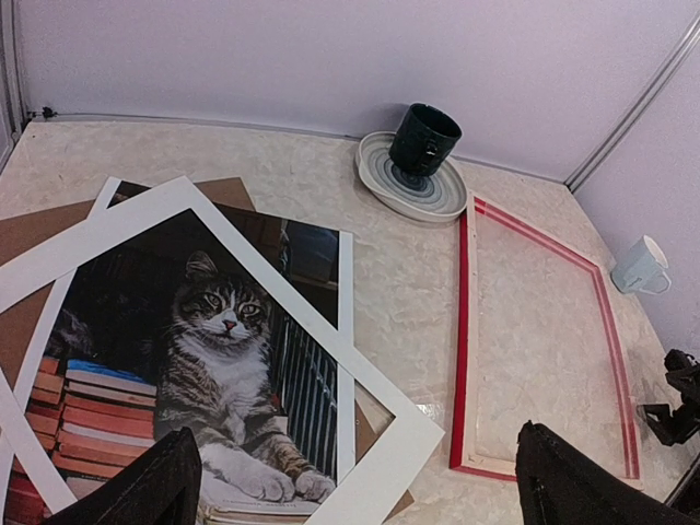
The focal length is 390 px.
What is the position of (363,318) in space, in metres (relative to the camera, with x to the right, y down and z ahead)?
(0.013, 0.058, 0.402)

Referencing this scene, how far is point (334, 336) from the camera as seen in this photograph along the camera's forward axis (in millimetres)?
371

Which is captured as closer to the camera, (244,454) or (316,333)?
(244,454)

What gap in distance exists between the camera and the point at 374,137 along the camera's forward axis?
591 mm

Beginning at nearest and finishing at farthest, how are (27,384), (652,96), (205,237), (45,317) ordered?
(27,384) → (45,317) → (205,237) → (652,96)

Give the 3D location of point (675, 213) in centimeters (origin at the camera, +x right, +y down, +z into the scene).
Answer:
(73.5, -11.2, 65.5)

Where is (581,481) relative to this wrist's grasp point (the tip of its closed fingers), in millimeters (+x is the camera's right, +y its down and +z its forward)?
(46, -6, -34)

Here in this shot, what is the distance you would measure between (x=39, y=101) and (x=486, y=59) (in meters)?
0.704

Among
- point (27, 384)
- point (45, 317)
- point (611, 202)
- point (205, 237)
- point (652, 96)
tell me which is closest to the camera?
point (27, 384)

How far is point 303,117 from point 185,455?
566 millimetres

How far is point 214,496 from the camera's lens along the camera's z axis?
0.245 meters

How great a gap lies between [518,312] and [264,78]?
0.489 metres

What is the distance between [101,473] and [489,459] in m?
0.345

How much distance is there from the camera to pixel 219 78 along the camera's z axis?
0.482 m

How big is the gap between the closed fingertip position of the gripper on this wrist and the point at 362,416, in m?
0.251

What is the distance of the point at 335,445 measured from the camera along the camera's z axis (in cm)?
30.4

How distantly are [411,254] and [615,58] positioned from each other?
63.5cm

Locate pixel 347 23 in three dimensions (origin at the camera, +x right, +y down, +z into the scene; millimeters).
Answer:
(-5, -332, 466)

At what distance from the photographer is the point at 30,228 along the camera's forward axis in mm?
305

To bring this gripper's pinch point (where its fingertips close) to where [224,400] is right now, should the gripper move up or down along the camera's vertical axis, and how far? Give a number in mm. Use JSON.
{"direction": "down", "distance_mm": 63}

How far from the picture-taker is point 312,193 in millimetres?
493

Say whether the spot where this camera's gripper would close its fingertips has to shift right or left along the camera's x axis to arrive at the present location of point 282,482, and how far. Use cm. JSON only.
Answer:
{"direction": "left", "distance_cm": 5.6}

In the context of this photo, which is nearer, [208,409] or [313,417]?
[208,409]

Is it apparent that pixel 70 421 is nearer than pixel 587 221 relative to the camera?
Yes

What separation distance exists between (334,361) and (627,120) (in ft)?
2.984

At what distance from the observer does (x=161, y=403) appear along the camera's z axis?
0.273 m

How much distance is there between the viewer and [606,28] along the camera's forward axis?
0.531 metres
